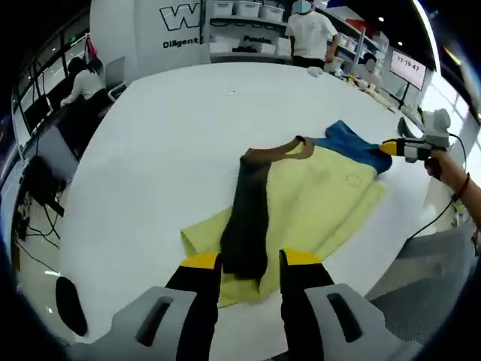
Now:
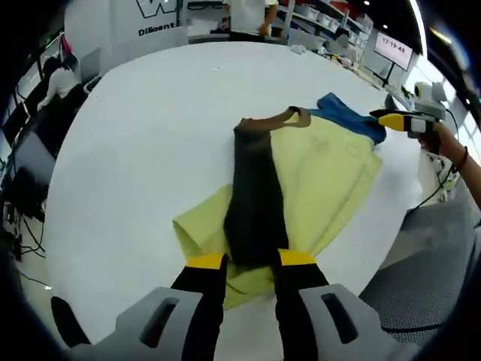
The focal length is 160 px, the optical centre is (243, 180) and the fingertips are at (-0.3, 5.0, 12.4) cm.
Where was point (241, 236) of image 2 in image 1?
[234, 251]
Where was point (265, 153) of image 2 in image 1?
[260, 185]
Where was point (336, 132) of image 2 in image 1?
[338, 162]
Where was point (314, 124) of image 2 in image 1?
[316, 155]
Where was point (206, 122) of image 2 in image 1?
[218, 147]
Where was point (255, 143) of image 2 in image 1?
[255, 172]
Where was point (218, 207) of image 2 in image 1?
[218, 225]
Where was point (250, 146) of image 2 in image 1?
[252, 175]
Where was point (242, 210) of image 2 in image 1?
[237, 230]
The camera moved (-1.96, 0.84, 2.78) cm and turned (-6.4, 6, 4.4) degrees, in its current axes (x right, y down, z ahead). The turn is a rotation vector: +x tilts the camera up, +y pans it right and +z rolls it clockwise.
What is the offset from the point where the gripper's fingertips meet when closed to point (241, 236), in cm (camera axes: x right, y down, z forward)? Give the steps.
In image 1: (234, 251)
Lens distortion: small
Without the rotation = (234, 251) rotated by (6.4, -6, -4.4) degrees = (222, 232)
Disparity in x = 222 - 241 = -19 px
Pixels from centre = 222 - 243 = -21 px
Depth = (focal length * move right - pixels from centre * move ahead) / disparity = (160 * (-1.96) - (-21) * 2.78) / (-19) = (-313.6 - (-58.38)) / (-19) = -255.22 / (-19) = 13.4 cm
Right of the camera: about -0.2 cm
Down from the camera: about 5.0 cm
Offset = (right, down, depth) - fingertips = (-0.2, 5.0, 13.4) - (-0.3, 5.0, 12.4) = (0.1, 0.0, 1.0) cm
If I closed now, would that point be between the fingertips? maybe
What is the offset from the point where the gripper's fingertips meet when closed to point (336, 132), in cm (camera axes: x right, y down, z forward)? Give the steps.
In image 1: (338, 162)
Lens distortion: too large to triangulate
Estimated depth: about 24.7 cm
Right of the camera: about 16.9 cm
Down from the camera: about -8.6 cm
Offset = (right, down, depth) - fingertips = (16.9, -8.6, 24.7) - (-0.3, 5.0, 12.4) = (17.2, -13.6, 12.3) cm
If I closed now, would that point be between the fingertips? no
